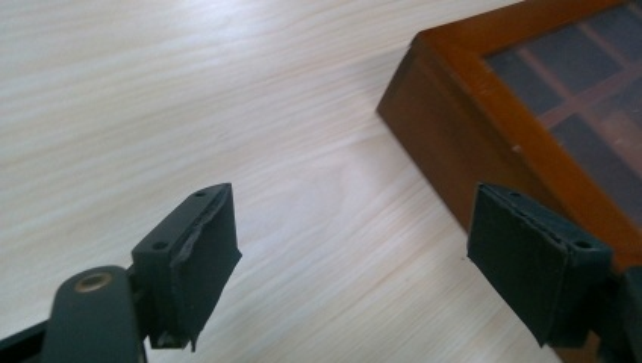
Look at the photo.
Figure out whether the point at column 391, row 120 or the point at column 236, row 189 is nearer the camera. I'd say the point at column 236, row 189.
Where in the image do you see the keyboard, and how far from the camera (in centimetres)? This image doesn't seem to have a keyboard in it.
